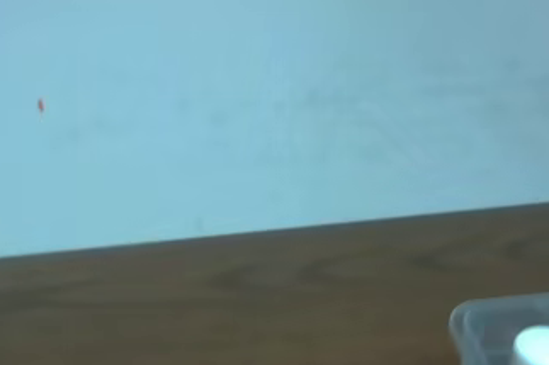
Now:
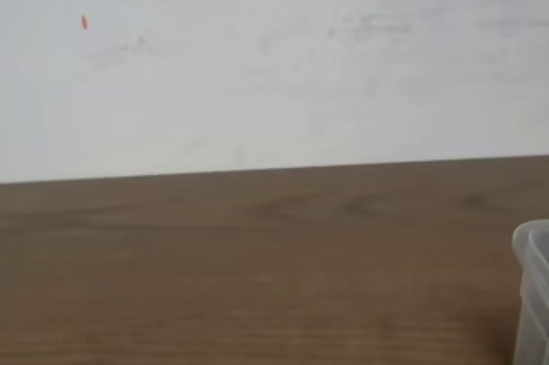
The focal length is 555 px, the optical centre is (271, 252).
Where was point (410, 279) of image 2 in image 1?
[366, 346]
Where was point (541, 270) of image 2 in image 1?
[475, 354]
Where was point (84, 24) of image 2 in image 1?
[40, 107]
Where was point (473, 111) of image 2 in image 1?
[419, 172]
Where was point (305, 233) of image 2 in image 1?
[264, 302]
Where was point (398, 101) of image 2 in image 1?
[348, 166]
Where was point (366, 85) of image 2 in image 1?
[316, 153]
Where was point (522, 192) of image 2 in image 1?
[469, 248]
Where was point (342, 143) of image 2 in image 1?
[297, 207]
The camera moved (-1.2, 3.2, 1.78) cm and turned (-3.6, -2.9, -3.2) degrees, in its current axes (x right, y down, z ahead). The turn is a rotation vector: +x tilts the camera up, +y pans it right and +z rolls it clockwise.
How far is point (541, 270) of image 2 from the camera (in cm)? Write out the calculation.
Match in image 1: (475, 354)
Lens distortion: small
With the camera's turn undone = (475, 354) rotated by (3.6, 2.9, 3.2) degrees = (500, 332)
Parallax in y = 332 - 270 = 62 px
Pixels from centre = 332 - 252 = 80 px
Depth = (focal length * move down - pixels from centre * move ahead) / parallax = (555 * 3.2 - 80 * 1.78) / 62 = (1776 - 142.4) / 62 = 1633.6 / 62 = 26.3 cm
